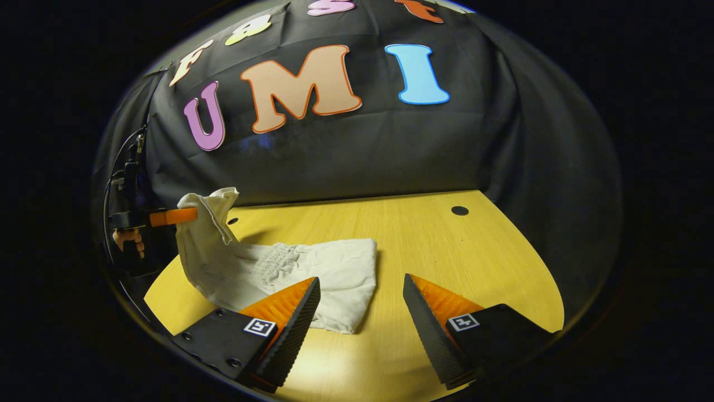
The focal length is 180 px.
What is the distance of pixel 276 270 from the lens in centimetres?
31.7

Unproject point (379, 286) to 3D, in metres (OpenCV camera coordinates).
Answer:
(0.040, 0.174, 0.304)

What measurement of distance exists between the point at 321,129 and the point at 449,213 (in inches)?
19.38

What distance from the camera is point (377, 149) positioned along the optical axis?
0.543 meters

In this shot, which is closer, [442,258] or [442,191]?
[442,258]

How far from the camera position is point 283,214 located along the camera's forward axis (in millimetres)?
636

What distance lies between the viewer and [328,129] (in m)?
0.515

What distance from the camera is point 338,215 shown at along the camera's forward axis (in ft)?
1.879

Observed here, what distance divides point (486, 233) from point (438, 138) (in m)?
0.356

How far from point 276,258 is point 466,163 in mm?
652

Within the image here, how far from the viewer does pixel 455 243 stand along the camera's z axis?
0.366 m

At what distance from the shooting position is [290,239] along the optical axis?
0.490 m

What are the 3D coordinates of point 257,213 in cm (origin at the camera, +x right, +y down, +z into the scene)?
(-42.8, 3.9, 67.9)

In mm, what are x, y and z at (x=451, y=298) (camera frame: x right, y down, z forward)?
(64, 72, 93)

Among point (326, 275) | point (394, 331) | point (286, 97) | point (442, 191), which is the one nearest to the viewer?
point (394, 331)

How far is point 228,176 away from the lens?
609 mm

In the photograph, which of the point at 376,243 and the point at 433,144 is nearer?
the point at 376,243

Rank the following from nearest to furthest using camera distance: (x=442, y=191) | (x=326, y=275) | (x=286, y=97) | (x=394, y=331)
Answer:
1. (x=394, y=331)
2. (x=326, y=275)
3. (x=286, y=97)
4. (x=442, y=191)

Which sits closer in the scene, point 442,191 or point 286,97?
point 286,97

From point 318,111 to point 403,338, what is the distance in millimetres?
663

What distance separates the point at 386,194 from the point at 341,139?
270 mm

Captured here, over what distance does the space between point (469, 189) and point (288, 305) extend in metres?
0.689

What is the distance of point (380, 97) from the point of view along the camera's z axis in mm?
452
